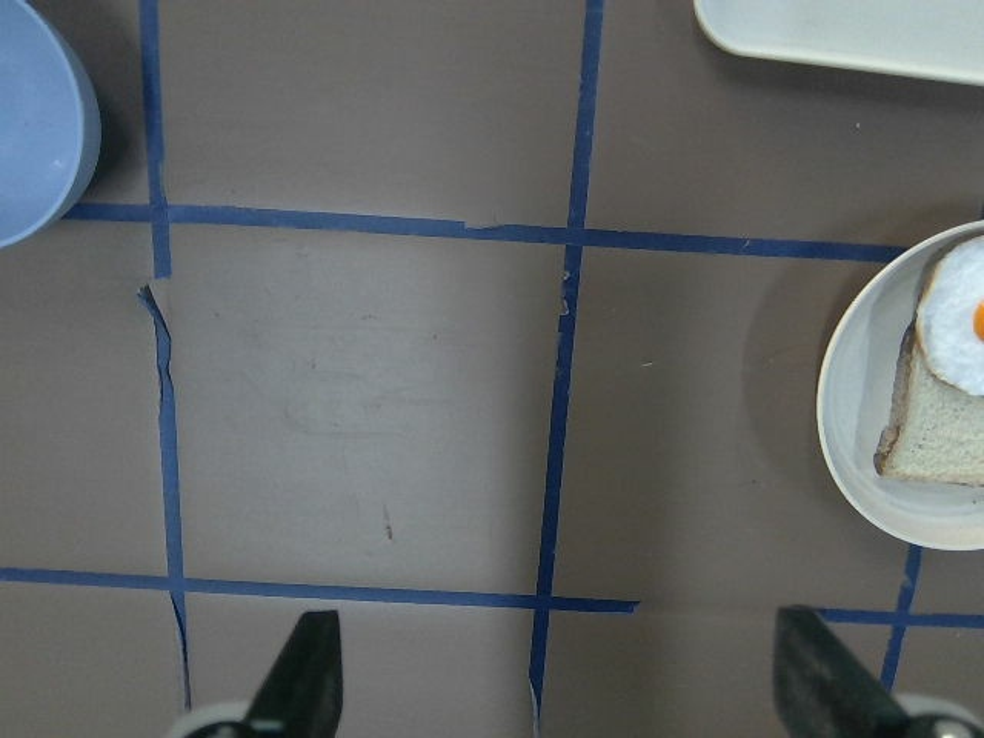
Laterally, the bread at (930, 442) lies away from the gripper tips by 248 mm to the right.
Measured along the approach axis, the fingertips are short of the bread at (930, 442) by 265 mm.
